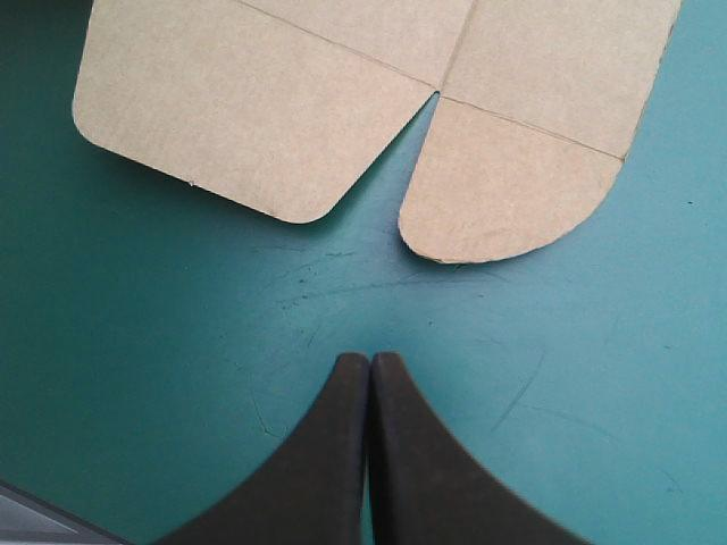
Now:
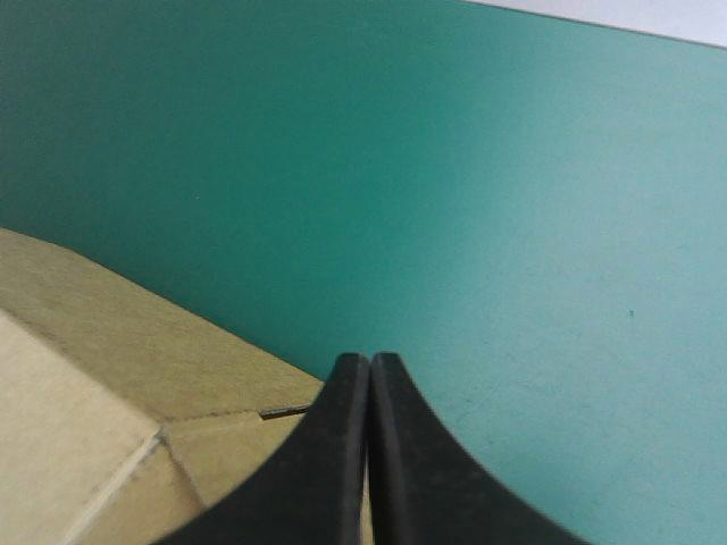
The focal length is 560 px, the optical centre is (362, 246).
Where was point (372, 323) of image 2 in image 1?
out of view
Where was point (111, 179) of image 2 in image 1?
out of view
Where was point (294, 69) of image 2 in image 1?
out of view
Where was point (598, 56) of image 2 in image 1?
out of view
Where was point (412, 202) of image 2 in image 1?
out of view
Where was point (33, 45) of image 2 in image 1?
out of view
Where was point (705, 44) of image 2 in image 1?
out of view
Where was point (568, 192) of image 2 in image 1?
out of view
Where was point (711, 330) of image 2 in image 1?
out of view
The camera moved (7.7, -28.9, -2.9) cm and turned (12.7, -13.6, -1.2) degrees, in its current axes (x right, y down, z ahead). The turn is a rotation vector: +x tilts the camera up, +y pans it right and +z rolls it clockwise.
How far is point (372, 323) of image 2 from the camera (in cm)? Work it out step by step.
In image 1: out of view, so can't triangulate
Depth by eye ≈ 40.3 cm
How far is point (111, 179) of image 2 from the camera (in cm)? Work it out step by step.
In image 1: out of view, so can't triangulate
Depth by eye ≈ 51.2 cm
